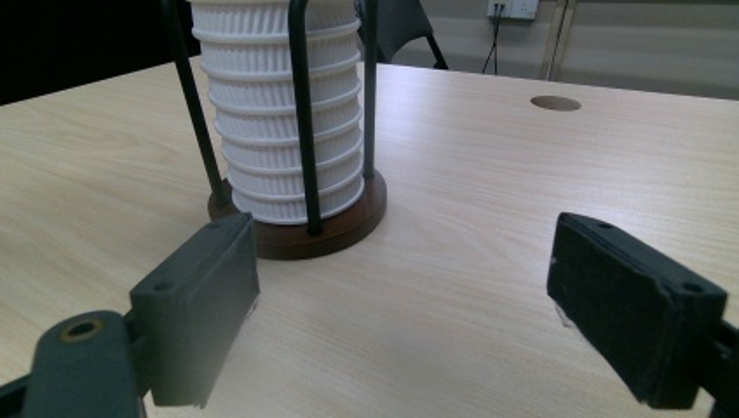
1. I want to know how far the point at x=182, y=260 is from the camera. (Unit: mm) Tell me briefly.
74 millimeters or so.
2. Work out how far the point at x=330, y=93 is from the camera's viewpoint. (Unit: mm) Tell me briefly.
Estimated at 173 millimeters.
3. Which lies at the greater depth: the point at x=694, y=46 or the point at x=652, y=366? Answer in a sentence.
That's the point at x=694, y=46.
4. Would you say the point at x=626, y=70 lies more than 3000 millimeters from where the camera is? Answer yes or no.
no
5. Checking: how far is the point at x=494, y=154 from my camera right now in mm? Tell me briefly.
Estimated at 297 millimeters.
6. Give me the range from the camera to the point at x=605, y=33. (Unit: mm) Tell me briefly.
1324 millimeters.
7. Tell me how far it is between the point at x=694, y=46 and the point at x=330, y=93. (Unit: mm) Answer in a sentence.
The distance is about 1613 millimeters.
